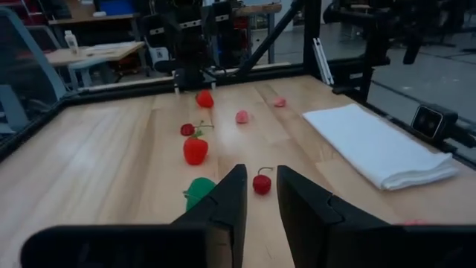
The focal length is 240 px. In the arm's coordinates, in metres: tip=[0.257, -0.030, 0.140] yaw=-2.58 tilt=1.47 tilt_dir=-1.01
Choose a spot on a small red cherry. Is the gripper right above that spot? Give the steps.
Small red cherry: at (262, 181)
Spot straight below the gripper: below the picture
Gap right in the picture: about 0.012 m
Gap up in the picture: about 0.168 m
Picture right, in the arm's axes = (cos(yaw), sin(yaw)) = (cos(-2.58), sin(-2.58)) = (-0.846, -0.533)
Picture up, in the arm's axes = (-sin(yaw), cos(yaw)) = (0.533, -0.846)
Move = gap right * picture right + gap up * picture up = 0.012 * (-0.846, -0.533) + 0.168 * (0.533, -0.846) = (0.079, -0.149) m
Goal = tip + move = (0.257, -0.030) + (0.079, -0.149) = (0.336, -0.179) m
Length of the move = sqrt(0.079^2 + (-0.149)^2) = 0.169 m
Lined up (within 0.02 m)? 0.169 >= 0.02, so no
